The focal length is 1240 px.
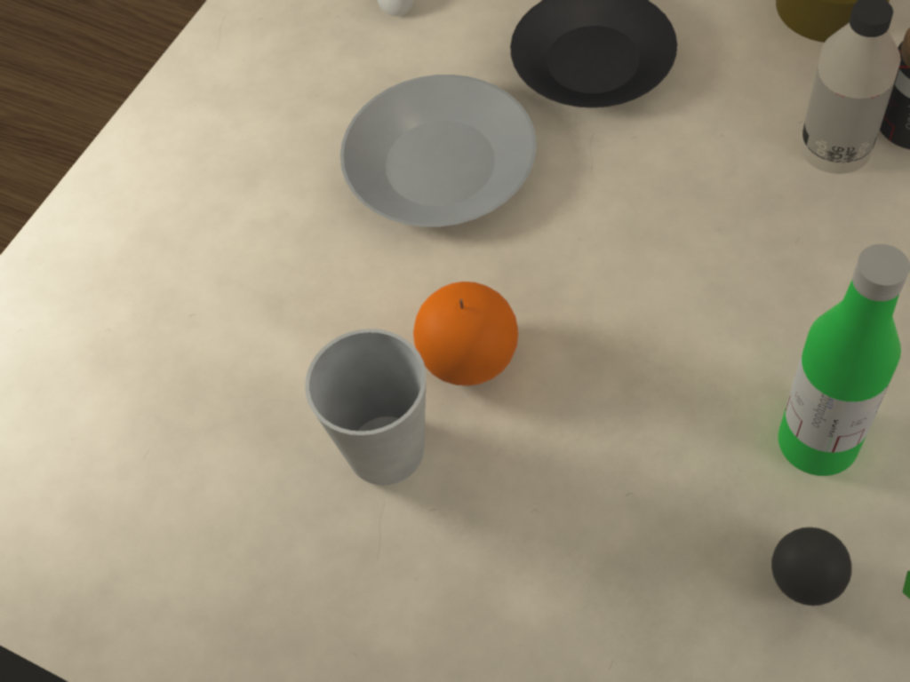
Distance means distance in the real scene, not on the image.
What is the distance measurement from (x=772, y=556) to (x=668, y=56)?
486 mm

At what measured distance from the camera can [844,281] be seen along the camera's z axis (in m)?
1.002

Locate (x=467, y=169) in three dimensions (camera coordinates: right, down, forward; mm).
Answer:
(11, -152, 1090)

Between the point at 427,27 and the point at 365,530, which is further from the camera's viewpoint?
the point at 427,27

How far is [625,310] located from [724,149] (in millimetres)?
190

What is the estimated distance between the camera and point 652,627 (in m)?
0.867

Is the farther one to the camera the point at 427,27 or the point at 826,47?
the point at 427,27

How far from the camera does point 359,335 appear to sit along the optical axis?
0.887 meters

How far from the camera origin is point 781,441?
922 mm

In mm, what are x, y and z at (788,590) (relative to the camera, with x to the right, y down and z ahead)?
(227, 170, 841)

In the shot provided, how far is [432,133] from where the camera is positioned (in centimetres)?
111.5

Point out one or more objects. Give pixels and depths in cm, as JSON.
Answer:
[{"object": "plate", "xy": [594, 51], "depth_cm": 115.1}, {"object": "bottle", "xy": [845, 368], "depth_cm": 79.2}]

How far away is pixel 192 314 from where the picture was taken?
3.405 feet

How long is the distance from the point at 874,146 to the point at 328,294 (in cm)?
48.1

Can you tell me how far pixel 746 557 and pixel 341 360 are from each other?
32.5 centimetres

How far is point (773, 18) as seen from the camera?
3.803ft

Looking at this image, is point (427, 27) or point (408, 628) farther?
point (427, 27)

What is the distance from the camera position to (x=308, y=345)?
3.321ft
